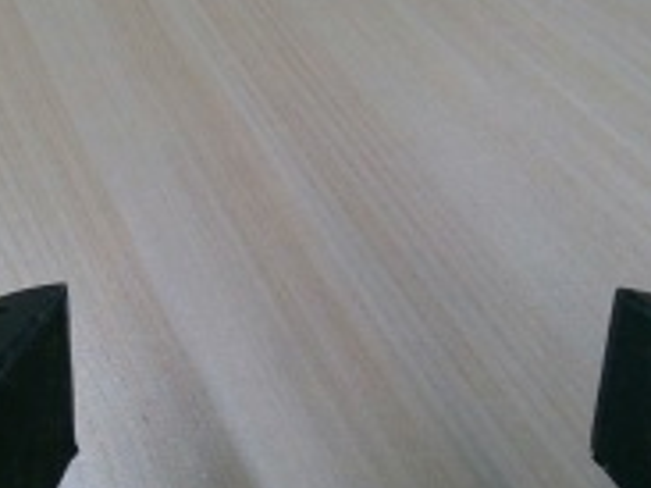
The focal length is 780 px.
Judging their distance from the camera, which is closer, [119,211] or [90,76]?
[119,211]

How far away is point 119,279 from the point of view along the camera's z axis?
5.83 inches

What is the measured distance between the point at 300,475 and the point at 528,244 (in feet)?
0.20

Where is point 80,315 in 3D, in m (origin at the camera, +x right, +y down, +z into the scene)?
(-0.047, 0.014, 0.144)

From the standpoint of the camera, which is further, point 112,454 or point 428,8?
point 428,8

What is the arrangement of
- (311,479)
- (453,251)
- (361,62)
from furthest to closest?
(361,62) > (453,251) > (311,479)

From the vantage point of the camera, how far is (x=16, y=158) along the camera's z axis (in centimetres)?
16.7

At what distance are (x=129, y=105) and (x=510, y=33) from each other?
0.281ft

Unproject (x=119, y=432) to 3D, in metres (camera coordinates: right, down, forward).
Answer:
(-0.036, 0.033, 0.131)

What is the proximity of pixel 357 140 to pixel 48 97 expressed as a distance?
7.3 centimetres

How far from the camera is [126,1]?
0.629 ft

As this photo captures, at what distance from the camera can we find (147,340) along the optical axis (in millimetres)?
141

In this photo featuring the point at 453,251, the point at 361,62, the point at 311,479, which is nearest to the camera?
the point at 311,479

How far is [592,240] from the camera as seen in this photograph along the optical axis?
14.6 centimetres

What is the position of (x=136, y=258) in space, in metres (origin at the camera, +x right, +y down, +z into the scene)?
(-0.037, 0.003, 0.150)

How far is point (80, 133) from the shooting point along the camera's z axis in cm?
16.9

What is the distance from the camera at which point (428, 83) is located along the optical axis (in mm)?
170

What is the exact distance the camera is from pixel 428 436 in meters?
0.13

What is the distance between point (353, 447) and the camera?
0.419ft

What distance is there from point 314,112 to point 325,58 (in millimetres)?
16

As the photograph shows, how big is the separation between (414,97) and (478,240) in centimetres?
3.8

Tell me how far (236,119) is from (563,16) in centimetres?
7.6

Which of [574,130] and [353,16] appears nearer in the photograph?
[574,130]
